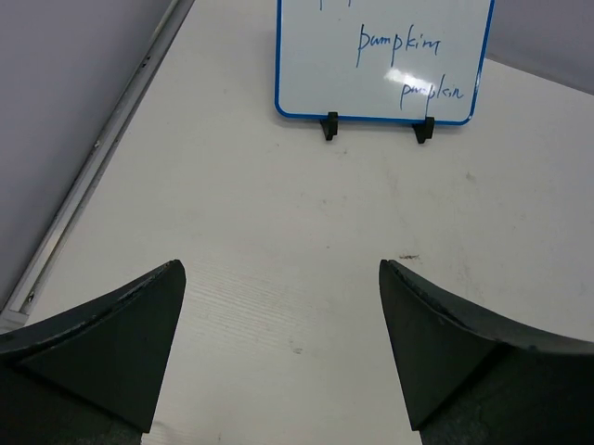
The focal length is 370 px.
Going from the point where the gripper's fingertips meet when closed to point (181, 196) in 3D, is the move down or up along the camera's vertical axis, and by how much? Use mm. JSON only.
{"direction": "up", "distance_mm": 55}

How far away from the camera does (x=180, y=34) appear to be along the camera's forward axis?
538 millimetres

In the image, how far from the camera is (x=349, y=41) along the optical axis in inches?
18.64

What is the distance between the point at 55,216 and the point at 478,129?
60.9 centimetres

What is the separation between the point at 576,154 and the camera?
0.588 m

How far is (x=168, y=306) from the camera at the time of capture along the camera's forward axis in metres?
0.128

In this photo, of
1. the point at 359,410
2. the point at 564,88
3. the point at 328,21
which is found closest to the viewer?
the point at 359,410

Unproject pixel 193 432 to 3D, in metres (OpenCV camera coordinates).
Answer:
(-0.103, 0.208, 0.365)

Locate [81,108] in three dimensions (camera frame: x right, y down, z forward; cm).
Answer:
(-27.2, -15.0, 45.9)

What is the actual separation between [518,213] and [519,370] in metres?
0.553

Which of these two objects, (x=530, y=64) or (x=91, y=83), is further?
(x=530, y=64)

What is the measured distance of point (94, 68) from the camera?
1.515ft

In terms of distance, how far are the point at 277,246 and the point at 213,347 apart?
0.137m

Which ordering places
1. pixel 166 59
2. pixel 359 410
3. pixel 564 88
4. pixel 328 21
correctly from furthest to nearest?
1. pixel 564 88
2. pixel 166 59
3. pixel 328 21
4. pixel 359 410

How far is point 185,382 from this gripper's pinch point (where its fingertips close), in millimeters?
295

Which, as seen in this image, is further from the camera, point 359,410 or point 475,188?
point 475,188

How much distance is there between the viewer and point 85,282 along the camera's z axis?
39.9 cm

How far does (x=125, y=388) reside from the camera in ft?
0.317

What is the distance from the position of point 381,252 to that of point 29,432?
0.434 metres

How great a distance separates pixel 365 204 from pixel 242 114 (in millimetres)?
210

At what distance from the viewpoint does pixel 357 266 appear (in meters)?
0.457

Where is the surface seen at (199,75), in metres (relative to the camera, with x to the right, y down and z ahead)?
(-0.137, -0.216, 0.519)

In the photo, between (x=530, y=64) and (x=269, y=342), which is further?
(x=530, y=64)

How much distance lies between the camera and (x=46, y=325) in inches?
3.20

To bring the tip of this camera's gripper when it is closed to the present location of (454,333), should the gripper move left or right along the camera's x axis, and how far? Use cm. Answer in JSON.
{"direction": "right", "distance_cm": 4.0}

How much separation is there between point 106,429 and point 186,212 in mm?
375

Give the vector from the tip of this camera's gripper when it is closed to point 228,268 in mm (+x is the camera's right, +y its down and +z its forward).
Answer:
(-73, 32, 281)
